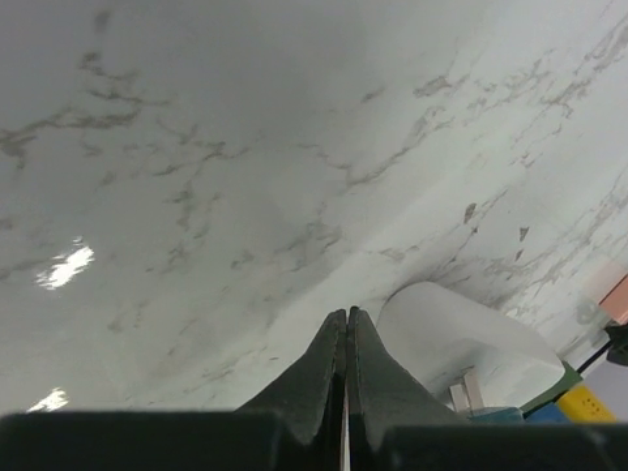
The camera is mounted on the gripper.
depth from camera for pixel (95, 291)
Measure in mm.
118 mm
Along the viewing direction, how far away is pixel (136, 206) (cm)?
11.0 cm
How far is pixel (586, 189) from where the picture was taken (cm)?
25.5 cm
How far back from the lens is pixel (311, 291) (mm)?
168 mm
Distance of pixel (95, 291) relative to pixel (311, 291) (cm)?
7.0 cm
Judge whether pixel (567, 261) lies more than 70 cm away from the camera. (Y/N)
N
